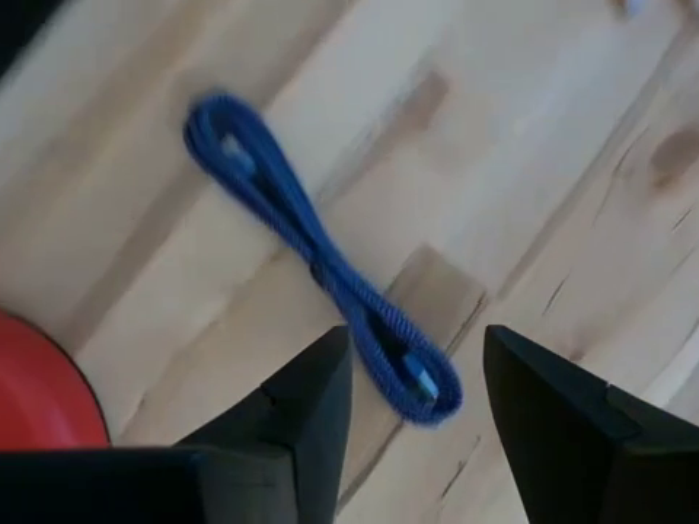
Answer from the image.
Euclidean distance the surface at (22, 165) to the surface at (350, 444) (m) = 0.184
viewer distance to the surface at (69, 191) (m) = 0.208
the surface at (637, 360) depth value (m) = 0.202
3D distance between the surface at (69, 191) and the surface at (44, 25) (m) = 0.071
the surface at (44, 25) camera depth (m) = 0.208
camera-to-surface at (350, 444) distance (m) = 0.205
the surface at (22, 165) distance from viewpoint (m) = 0.208
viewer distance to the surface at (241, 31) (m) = 0.205
